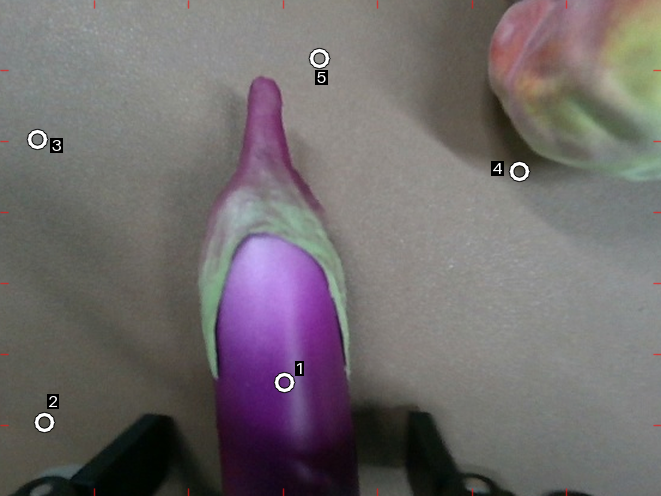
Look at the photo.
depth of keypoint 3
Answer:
Around 13.1 centimetres
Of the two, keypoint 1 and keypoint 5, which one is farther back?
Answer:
Keypoint 5
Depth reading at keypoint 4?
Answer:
Around 14.4 centimetres
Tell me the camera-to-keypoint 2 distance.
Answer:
Around 13.4 centimetres
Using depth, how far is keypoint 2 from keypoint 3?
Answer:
Around 8.3 centimetres
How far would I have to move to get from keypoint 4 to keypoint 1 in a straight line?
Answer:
Around 9.7 centimetres
